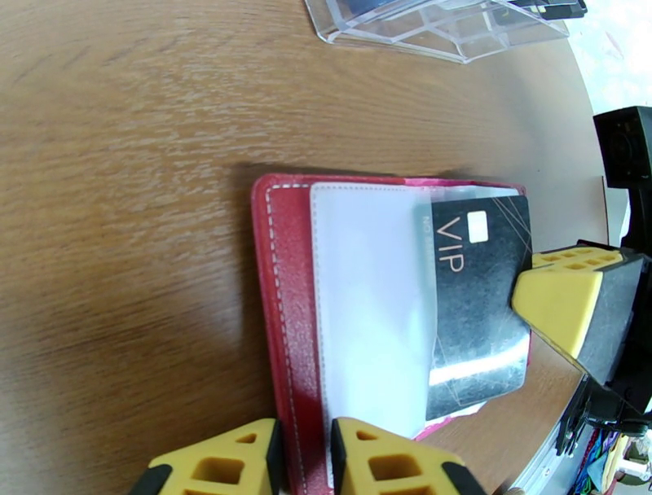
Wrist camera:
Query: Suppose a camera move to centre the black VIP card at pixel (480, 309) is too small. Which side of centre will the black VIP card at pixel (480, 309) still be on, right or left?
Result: right
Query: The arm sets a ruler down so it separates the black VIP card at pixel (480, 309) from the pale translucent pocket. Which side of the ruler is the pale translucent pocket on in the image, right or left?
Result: left
